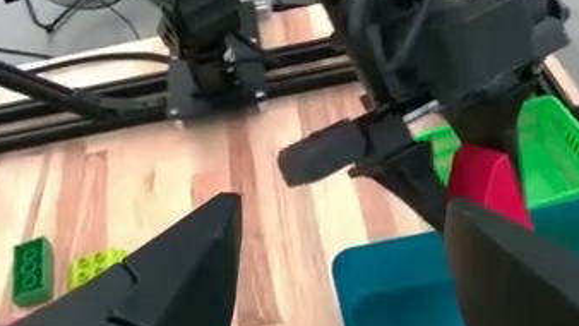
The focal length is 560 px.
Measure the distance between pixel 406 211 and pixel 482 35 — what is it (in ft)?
1.07

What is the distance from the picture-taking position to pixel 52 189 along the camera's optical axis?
0.65 m

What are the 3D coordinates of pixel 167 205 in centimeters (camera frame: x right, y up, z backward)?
(-13.2, -4.5, -61.0)

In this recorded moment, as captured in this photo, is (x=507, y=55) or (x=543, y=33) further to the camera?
(x=543, y=33)

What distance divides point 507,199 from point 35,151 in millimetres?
581

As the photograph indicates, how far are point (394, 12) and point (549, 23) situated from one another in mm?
98

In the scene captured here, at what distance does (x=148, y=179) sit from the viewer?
638 millimetres

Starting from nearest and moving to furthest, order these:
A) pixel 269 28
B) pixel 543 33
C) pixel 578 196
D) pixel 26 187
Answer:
pixel 543 33, pixel 578 196, pixel 26 187, pixel 269 28

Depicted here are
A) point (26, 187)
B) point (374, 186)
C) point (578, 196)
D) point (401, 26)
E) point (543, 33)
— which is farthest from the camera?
point (26, 187)

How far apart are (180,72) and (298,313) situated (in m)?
0.35

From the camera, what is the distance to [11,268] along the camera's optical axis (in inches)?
23.10

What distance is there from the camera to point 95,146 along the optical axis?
0.69 meters

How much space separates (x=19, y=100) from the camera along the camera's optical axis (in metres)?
0.73

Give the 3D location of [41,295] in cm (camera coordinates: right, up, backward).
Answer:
(-23.9, -12.7, -54.7)

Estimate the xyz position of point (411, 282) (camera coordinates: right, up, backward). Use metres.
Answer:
(0.109, -0.105, -0.503)

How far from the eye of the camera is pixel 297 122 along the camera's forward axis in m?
0.66

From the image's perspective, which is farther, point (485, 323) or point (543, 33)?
point (543, 33)

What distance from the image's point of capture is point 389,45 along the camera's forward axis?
0.942 feet

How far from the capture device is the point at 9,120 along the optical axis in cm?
71.9

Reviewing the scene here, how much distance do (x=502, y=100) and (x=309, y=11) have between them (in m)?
0.53

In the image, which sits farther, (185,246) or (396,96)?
(396,96)

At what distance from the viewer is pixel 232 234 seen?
0.09m

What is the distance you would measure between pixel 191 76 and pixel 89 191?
0.594 ft
